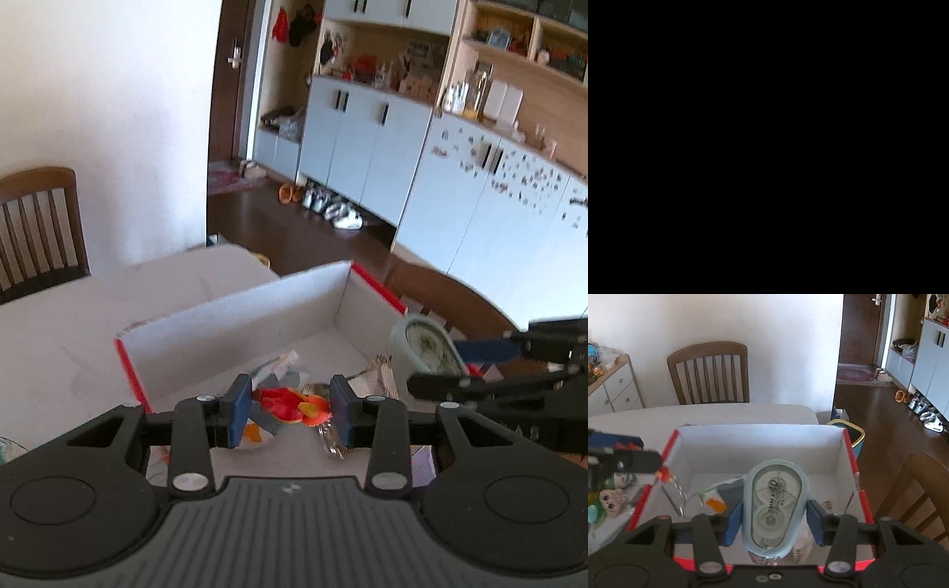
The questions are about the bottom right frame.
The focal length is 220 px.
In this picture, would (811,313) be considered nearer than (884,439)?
Yes

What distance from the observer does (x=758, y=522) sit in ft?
0.399

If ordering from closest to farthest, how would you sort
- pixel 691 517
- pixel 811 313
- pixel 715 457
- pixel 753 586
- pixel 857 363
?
pixel 753 586 < pixel 691 517 < pixel 715 457 < pixel 811 313 < pixel 857 363

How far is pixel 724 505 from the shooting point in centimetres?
29.7

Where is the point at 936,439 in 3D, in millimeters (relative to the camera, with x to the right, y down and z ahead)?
(1478, -32, 1512)

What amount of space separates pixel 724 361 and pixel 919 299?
2.542m

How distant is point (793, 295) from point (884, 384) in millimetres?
1846

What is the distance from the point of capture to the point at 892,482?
1.221 meters

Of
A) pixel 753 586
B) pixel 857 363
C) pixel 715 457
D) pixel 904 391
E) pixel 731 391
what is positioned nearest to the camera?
pixel 753 586

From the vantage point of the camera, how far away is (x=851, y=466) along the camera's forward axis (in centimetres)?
26.3

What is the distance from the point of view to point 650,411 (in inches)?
22.52

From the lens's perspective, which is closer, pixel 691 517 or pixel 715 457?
pixel 691 517

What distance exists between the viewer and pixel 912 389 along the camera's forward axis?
1953 mm

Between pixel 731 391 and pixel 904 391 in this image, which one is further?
pixel 904 391

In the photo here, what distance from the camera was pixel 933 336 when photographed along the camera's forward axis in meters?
1.403

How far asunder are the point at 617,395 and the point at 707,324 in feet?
2.017

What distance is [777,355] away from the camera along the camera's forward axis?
44.09 inches

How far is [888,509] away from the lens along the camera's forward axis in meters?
0.497

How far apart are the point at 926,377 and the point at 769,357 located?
1629 millimetres

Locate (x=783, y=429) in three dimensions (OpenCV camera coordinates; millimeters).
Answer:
(22, -18, 323)

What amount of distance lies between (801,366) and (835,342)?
9.39 inches

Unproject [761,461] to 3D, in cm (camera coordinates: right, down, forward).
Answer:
(-1.2, 3.3, 36.0)

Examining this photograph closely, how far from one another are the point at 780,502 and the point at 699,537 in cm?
6.3
